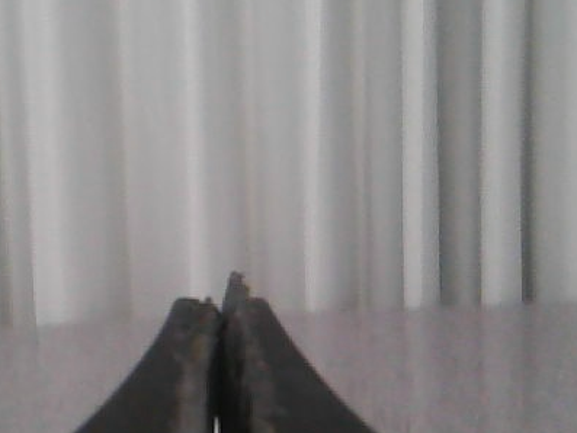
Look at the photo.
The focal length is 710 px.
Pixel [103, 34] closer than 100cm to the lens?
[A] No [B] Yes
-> [B] Yes
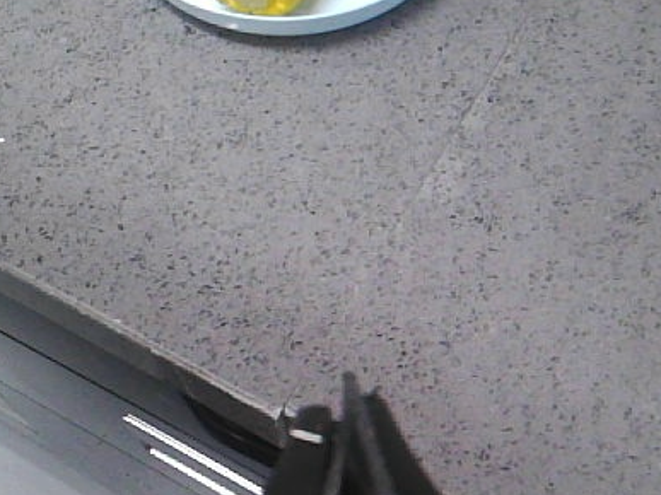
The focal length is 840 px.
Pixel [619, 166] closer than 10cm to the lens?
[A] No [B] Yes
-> [A] No
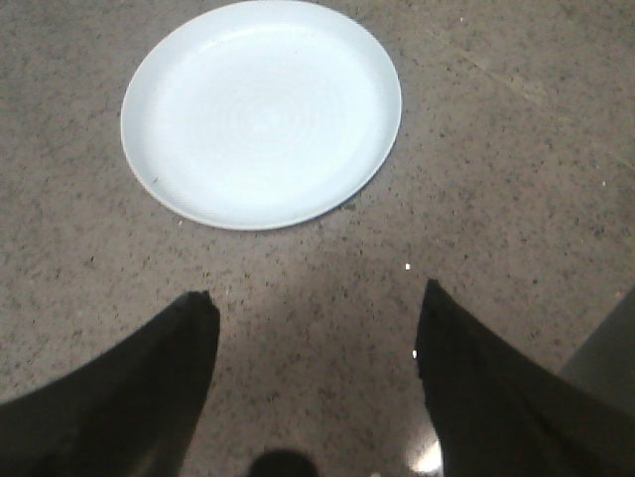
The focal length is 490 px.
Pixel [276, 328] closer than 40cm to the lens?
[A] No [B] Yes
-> [B] Yes
